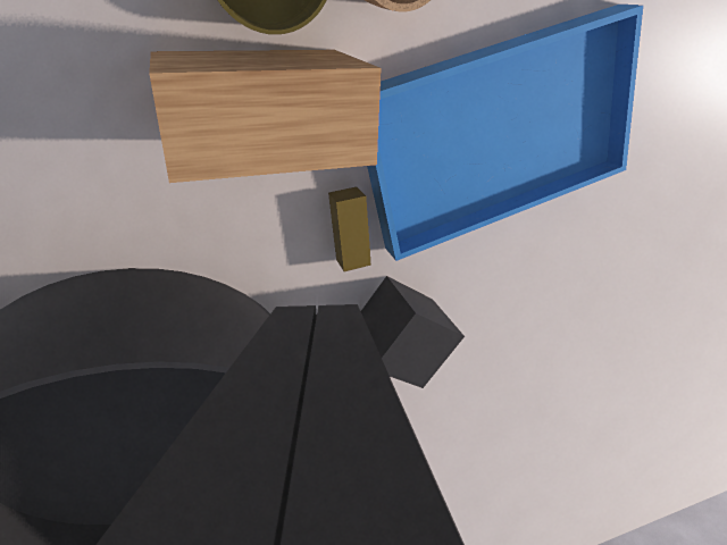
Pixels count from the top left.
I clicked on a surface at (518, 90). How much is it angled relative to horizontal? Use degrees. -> 0 deg
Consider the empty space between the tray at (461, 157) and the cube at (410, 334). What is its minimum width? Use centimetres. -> 2.2 cm
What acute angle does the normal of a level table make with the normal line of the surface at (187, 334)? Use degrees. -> 84 deg
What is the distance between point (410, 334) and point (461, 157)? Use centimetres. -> 11.9 cm
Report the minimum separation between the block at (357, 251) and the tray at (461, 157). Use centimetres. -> 0.9 cm
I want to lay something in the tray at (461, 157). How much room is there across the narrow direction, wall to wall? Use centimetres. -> 9.9 cm
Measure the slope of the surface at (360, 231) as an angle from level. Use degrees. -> 0 deg
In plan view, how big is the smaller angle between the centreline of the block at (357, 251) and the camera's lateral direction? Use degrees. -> 86 deg
